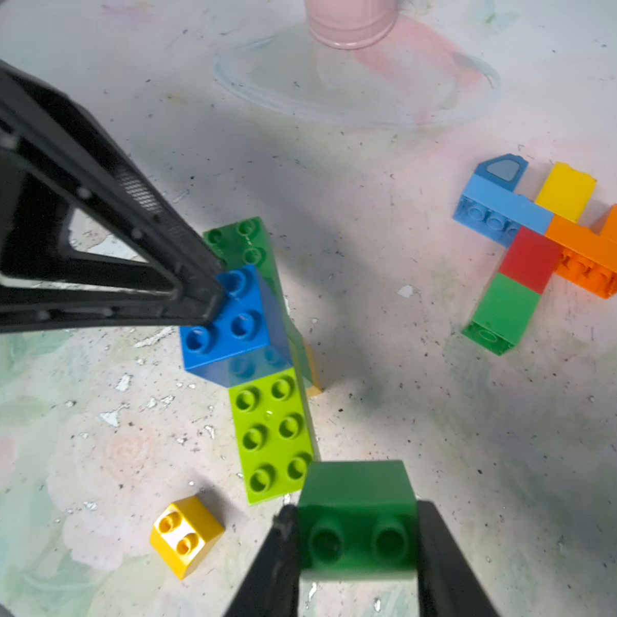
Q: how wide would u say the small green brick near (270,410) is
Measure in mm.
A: Approx. 29 mm.
